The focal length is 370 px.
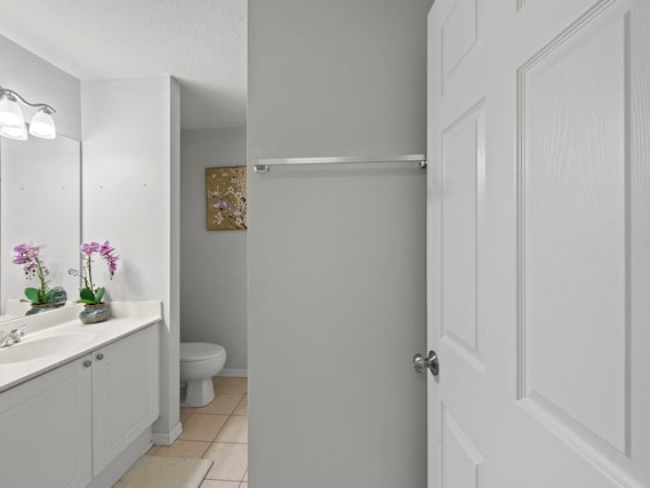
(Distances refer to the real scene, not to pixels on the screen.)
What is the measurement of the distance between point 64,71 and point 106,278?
1.40 meters

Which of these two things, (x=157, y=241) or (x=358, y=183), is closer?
(x=358, y=183)

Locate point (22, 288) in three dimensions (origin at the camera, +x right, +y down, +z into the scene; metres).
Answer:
(-1.76, 0.26, 2.12)

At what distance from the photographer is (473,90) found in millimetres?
818

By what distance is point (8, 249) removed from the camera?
6.73ft

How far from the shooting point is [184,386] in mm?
3242

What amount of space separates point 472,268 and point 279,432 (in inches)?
37.2

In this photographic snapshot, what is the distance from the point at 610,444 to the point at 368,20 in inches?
53.2

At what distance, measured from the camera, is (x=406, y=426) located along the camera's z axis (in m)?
1.29

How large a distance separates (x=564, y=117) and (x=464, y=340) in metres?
0.55

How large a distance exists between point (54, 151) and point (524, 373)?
2809 mm

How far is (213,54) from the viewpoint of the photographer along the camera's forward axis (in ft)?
7.43

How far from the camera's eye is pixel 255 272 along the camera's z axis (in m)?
1.35

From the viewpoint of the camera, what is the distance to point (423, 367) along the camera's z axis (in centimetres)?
112

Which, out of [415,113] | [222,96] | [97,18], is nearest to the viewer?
[415,113]

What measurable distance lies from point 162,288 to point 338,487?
5.83 feet

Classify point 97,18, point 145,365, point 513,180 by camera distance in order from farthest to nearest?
point 145,365 → point 97,18 → point 513,180

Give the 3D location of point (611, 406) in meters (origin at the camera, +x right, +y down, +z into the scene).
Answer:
(0.34, 0.19, 0.44)

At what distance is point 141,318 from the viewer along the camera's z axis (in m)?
2.51

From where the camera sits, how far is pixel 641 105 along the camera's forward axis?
0.39m

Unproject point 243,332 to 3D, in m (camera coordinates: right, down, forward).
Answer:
(-0.83, 0.90, 3.75)

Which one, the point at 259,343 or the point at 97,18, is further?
the point at 97,18

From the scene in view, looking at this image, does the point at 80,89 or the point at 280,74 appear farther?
the point at 80,89
